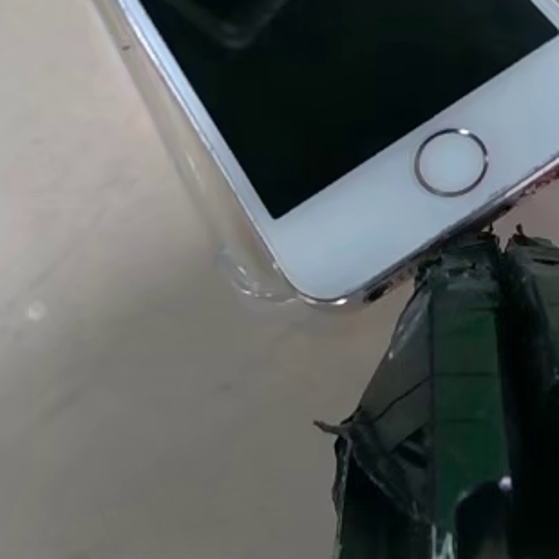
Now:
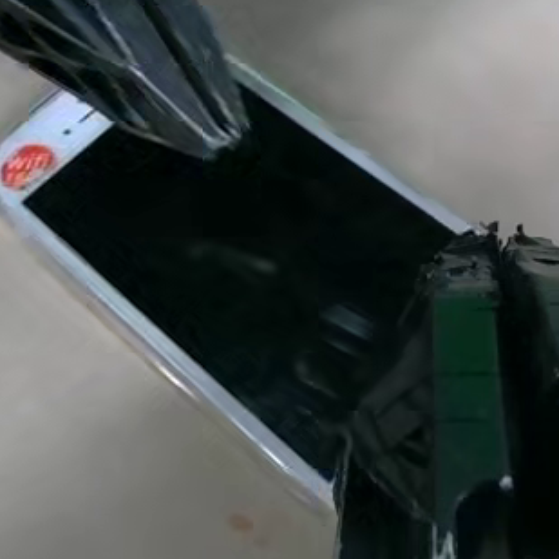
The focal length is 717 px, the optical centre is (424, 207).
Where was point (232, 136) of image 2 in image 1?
moved
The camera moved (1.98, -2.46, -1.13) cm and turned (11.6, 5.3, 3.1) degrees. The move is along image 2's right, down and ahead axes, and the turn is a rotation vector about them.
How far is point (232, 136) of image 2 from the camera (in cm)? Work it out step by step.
Match in image 1: it moved, so can't triangulate
Depth ≈ 11.5 cm
